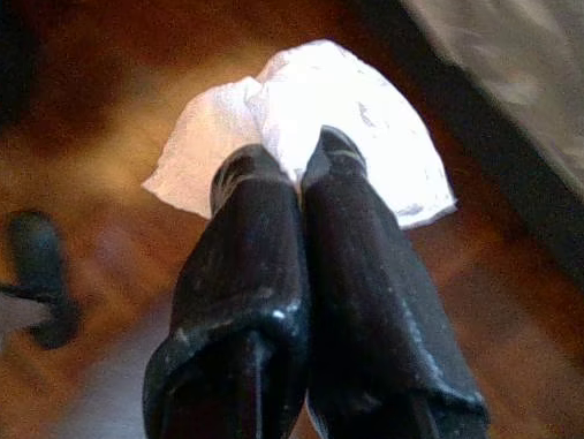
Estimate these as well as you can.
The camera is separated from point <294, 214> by 2.5 inches.
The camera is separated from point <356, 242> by 2.3 inches.
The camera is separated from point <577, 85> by 11.7 inches.
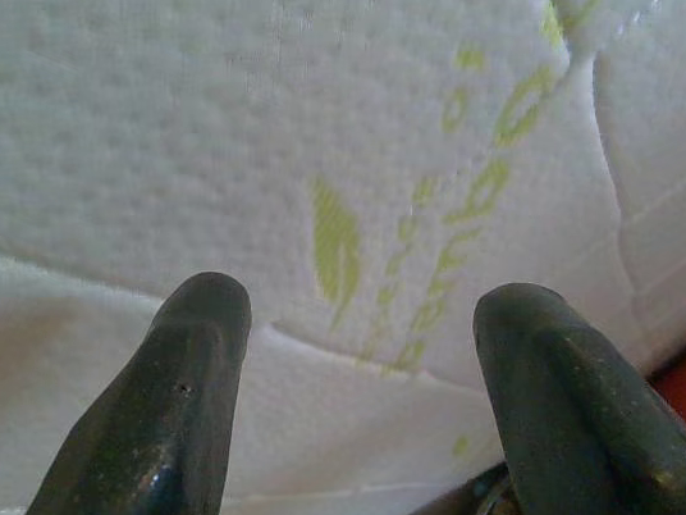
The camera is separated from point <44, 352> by 4.8 inches.
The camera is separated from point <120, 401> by 2.4 inches.
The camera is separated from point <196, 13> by 3.4 inches.
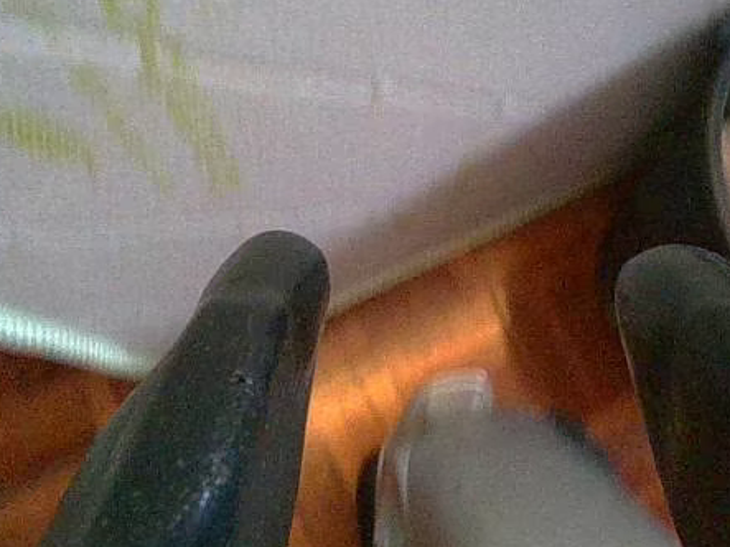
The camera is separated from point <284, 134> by 10.2 inches.
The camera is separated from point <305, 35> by 8.3 inches.
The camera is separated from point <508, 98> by 12.5 inches.
